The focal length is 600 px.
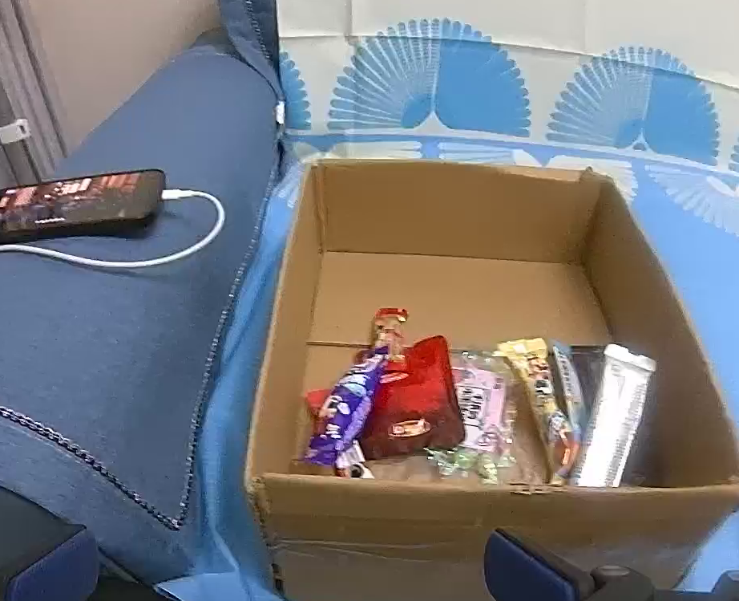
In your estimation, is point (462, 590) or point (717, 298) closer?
point (462, 590)

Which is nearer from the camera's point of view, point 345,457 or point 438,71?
point 345,457

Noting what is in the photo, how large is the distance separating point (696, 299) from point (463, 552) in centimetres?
43.9

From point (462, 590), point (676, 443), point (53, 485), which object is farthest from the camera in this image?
point (676, 443)

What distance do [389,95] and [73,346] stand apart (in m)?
0.570

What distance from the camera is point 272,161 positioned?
712 millimetres

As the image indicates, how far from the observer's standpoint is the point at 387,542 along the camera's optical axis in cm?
30.0

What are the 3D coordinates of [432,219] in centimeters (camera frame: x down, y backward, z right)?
(-7.8, -56.6, 6.1)

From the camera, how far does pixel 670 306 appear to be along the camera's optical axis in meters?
0.398

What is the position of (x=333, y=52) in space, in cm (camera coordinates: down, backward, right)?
(-32.7, -73.7, -3.9)

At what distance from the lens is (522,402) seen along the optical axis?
0.427 metres

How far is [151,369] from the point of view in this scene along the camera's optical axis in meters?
0.369

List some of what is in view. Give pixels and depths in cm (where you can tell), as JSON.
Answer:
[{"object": "dark blue armrest", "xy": [86, 355], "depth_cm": 33.1}, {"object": "open cardboard box", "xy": [479, 528]}, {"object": "pink candy bag", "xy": [479, 404], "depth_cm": 42.3}, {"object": "phone", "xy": [66, 207], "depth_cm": 41.0}, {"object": "yellow bar", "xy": [539, 387], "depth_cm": 41.0}, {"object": "white charging cable", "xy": [148, 263]}]

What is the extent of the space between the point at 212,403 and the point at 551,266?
351 millimetres

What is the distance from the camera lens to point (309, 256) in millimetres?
508

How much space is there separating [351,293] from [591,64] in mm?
493

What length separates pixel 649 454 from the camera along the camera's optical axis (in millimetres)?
392

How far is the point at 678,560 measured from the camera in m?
0.308
